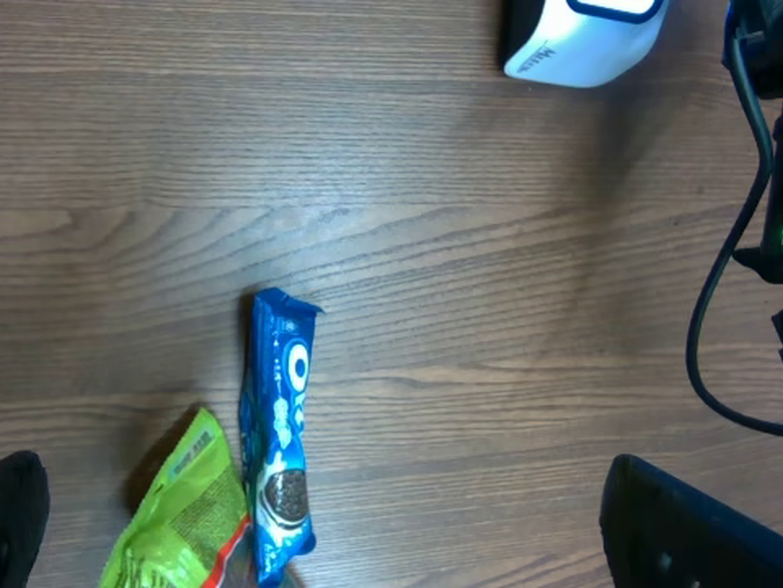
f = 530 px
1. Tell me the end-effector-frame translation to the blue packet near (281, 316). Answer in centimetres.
2.3 centimetres left, 8.5 centimetres down, 22.0 centimetres forward
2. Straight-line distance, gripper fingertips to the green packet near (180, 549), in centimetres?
24.7 centimetres
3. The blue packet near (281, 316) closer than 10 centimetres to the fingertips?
No
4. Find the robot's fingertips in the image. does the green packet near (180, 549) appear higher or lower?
Lower
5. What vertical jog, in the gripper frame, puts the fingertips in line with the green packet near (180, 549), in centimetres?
19.1 centimetres down
